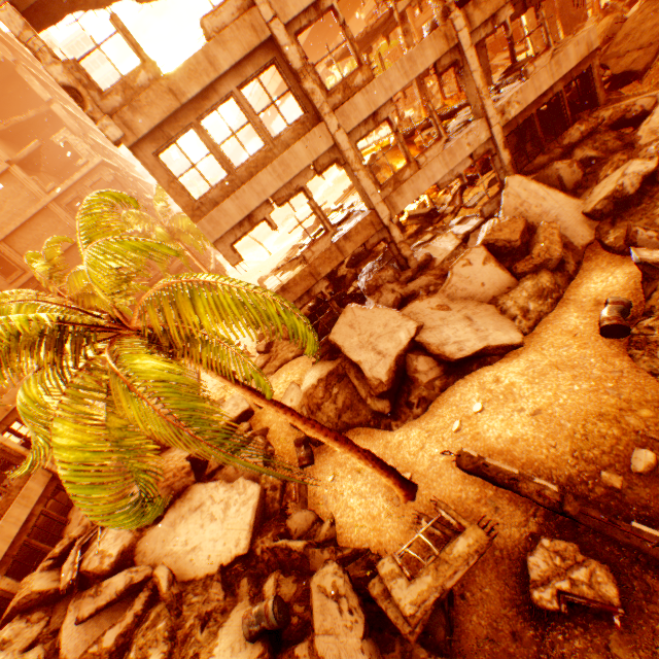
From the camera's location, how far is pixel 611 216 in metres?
9.67

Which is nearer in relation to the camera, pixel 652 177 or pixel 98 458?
pixel 98 458

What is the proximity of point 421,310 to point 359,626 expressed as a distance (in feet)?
25.8

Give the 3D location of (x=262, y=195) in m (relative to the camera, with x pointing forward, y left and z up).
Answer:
(9.78, 2.00, 3.99)

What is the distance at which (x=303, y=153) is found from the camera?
9797mm

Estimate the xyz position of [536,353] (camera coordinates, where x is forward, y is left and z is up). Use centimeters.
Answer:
(816, -514, -60)

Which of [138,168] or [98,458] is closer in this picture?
[98,458]

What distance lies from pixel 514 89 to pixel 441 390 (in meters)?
11.0

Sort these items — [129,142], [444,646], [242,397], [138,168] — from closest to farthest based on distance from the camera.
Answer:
[444,646]
[129,142]
[242,397]
[138,168]

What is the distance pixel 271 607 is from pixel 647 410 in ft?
27.0

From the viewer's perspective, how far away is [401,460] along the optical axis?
855cm

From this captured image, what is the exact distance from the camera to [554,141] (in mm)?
11797

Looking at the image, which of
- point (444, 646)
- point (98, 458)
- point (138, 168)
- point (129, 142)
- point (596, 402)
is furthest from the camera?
point (138, 168)

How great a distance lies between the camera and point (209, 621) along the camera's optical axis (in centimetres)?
767

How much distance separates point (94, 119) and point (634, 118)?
53.5ft

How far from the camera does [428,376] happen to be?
919cm

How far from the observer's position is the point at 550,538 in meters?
5.39

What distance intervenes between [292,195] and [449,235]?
6406 millimetres

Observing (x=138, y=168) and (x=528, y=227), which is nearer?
(x=528, y=227)

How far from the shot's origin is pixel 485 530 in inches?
247

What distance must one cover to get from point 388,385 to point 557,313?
4.92 m

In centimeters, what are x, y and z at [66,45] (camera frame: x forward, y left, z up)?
(5684, 4539, 4894)

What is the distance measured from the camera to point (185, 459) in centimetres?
1177
